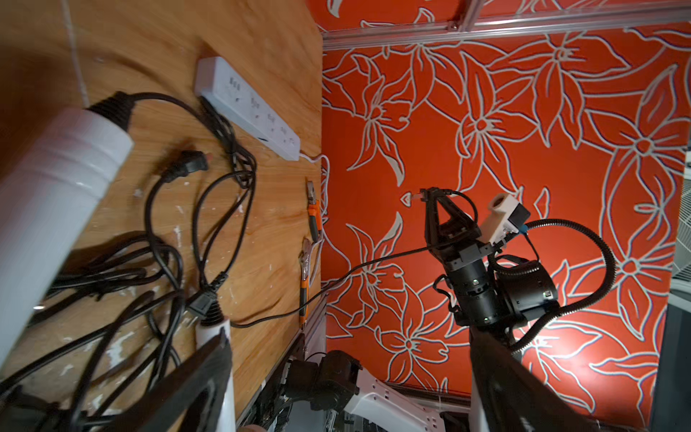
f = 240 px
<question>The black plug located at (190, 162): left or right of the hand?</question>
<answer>Left.</answer>
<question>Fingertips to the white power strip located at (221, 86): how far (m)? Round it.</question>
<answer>0.28 metres.</answer>
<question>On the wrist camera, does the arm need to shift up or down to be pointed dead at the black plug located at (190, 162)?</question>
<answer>Up.</answer>
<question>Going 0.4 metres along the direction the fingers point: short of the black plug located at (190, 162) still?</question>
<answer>No.</answer>
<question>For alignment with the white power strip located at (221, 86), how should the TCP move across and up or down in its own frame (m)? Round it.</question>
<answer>Left 0.14 metres and up 0.08 metres.</answer>
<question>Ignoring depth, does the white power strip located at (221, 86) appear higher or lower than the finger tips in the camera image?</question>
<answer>Higher.</answer>
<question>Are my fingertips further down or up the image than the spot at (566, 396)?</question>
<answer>Up.</answer>
